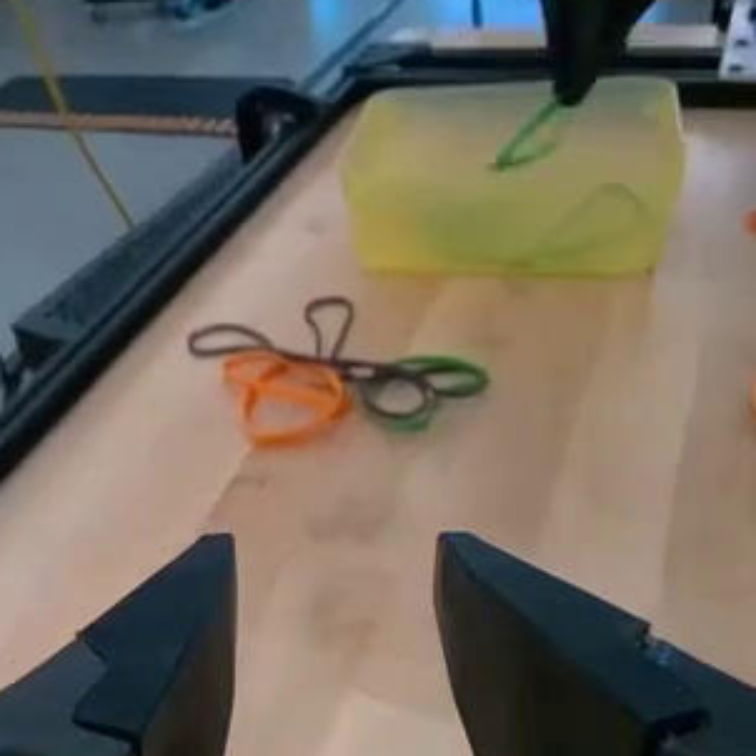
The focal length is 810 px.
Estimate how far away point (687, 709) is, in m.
0.061
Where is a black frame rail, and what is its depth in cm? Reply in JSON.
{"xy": [286, 121], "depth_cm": 66.0}
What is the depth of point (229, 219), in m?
0.563
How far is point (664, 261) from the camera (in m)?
0.462
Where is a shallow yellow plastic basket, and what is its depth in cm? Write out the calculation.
Position in the image: (564, 216)
Opposite edges: (344, 176), (682, 176)
Size in the image = 682 - 344 = 338 px
True size ≈ 17.8 cm
Distance from the camera = focal length * true size / size in the image = 810 * 17.8 / 338 = 42.7 cm
